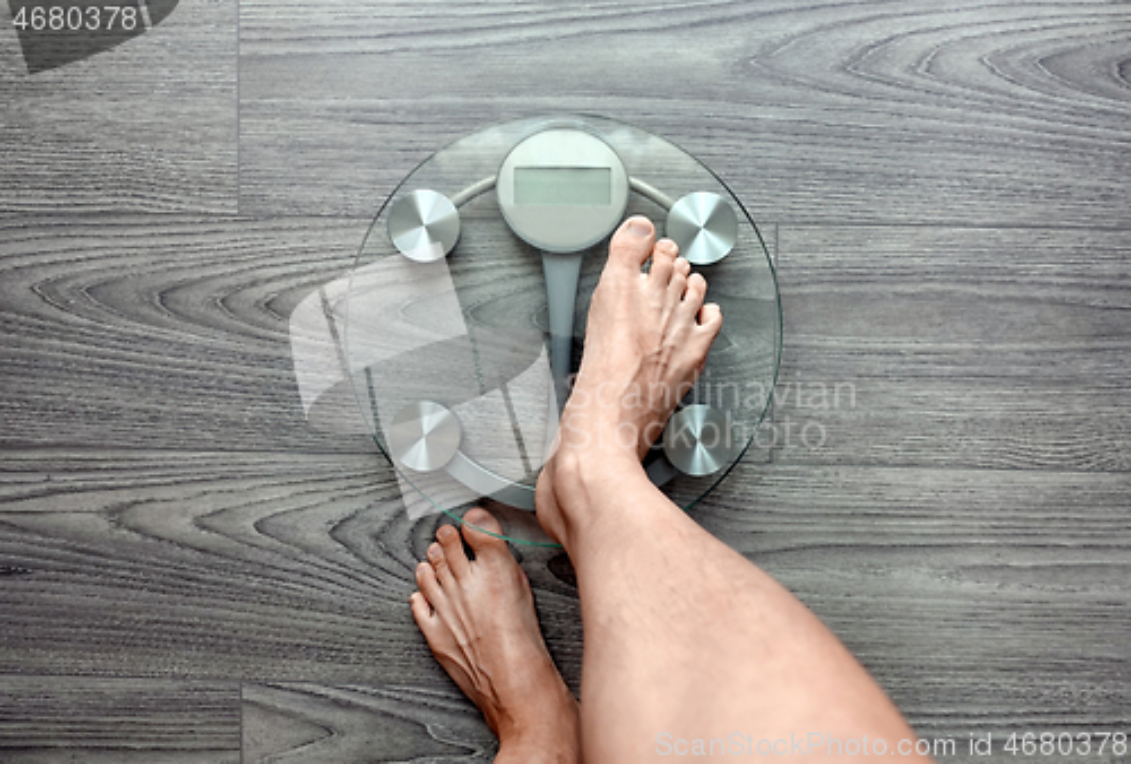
Operator: Measure how far the digital display screen at (x=562, y=186) and the round glass scale platform at (x=525, y=310) are from each other. No need to be exact. Reply in plain English.
Robot: Somewhere around 10 cm.
Operator: Please report the distance between the lens and the digital display screen. No need to be exact. Reply in plain English.
Robot: Maybe 80 cm.
Operator: What is the depth value of pixel (x=688, y=245)? No need to be exact. Reply in plain English.
Robot: Roughly 81 cm from the viewpoint.
Operator: What's the depth to the round glass scale platform? No need to be exact. Reply in plain English.
Robot: 82 cm from the camera.
Operator: How much distance separates the camera from pixel (x=37, y=100)? No need to be exact. Reply in plain English.
Robot: I'd say 87 cm.
Operator: Depth estimate for pixel (x=758, y=331), please. No need to be exact. Reply in plain English.
Robot: It's roughly 82 cm from the lens.
Operator: How far would I have to move to get from pixel (x=693, y=306) to pixel (x=688, y=245) in a straight line? No need to be exact. Reply in plain English.
Robot: It's about 5 cm.
